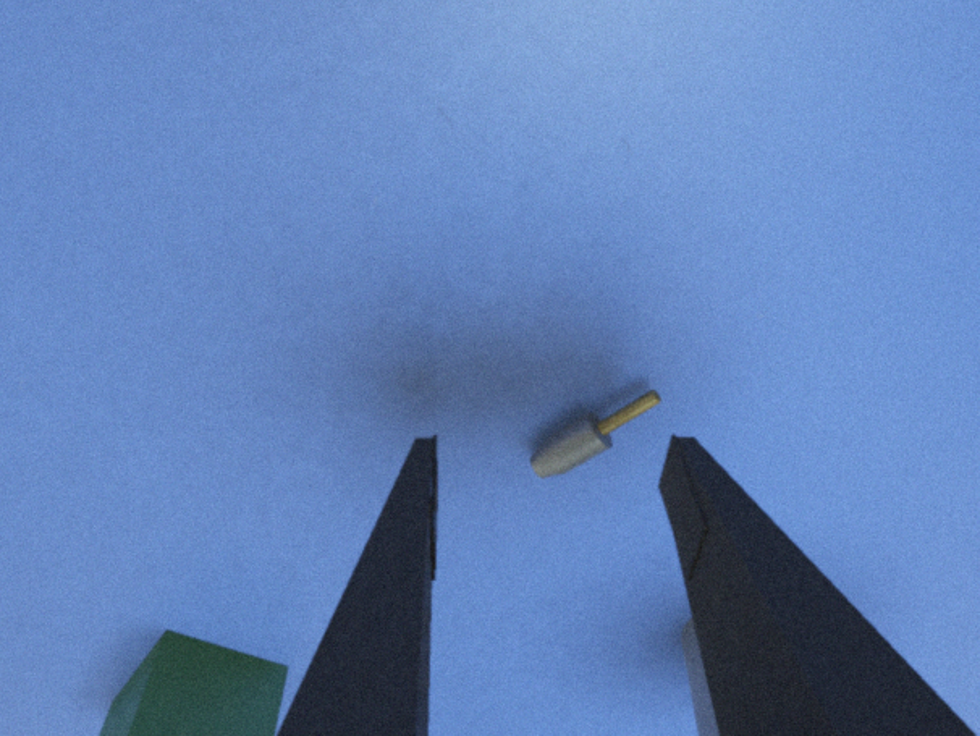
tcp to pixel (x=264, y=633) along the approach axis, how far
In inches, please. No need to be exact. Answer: 1 inch.
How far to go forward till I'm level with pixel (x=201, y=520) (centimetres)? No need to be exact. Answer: 3 centimetres.
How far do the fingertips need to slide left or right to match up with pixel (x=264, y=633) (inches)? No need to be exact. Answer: Left: 4 inches.
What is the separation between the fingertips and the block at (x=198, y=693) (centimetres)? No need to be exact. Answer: 17 centimetres.
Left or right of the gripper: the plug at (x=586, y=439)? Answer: Right.
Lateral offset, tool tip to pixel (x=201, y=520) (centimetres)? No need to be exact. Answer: Left: 10 centimetres.
